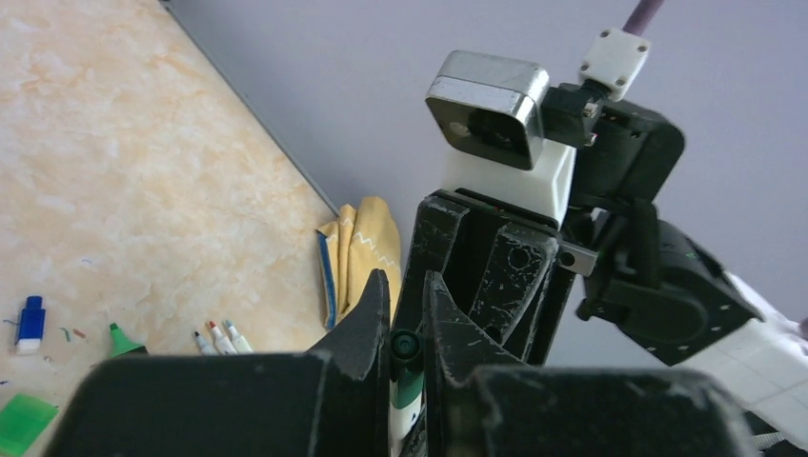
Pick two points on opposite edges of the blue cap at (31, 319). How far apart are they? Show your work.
True size ≈ 3.1 cm
Edges: (29, 338), (34, 296)
Size in pixels = √((34 - 29)² + (338 - 296)²) = 42 px
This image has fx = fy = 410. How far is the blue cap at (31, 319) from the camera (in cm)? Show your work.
Depth = focal length · true size / size in pixels = 410 · 3.1 / 42 = 30.3 cm
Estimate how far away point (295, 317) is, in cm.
47.2
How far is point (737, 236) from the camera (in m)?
0.519
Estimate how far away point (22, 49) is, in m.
0.393
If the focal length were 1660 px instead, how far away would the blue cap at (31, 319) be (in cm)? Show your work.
Depth = focal length · true size / size in pixels = 1660 · 3.1 / 42 = 122.5 cm
